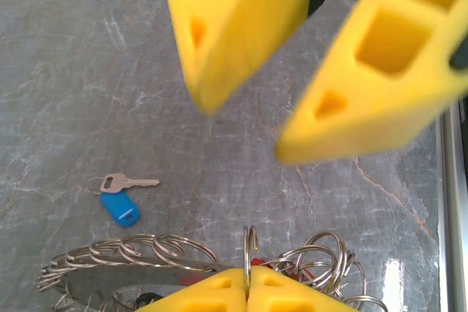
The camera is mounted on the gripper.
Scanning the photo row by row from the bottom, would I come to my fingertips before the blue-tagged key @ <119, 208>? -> Yes.
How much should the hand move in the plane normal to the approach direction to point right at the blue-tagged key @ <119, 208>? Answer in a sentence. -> Go 0.113m to the left and 0.075m down.
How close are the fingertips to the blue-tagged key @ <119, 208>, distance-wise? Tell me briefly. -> Estimated at 0.207m.
